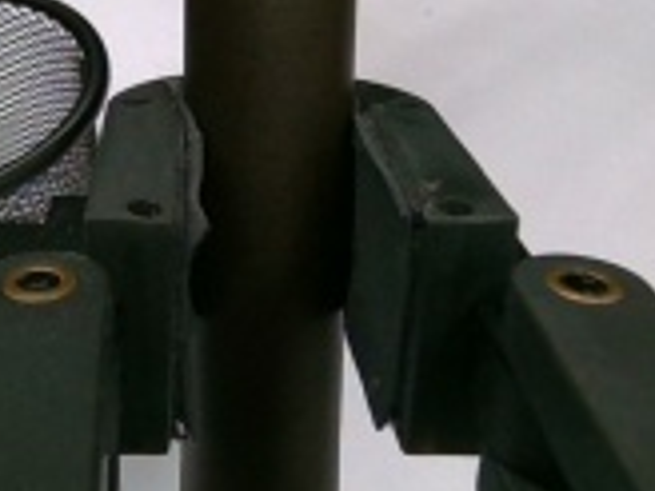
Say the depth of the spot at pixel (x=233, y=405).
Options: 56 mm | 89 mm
89 mm

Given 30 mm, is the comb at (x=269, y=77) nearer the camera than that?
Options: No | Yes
No

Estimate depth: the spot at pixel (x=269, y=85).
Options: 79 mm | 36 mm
79 mm

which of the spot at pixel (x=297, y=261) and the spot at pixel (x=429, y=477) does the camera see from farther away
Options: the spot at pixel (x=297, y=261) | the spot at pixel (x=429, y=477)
the spot at pixel (x=429, y=477)

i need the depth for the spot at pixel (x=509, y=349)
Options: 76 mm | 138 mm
76 mm

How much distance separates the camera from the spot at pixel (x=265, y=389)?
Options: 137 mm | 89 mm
89 mm

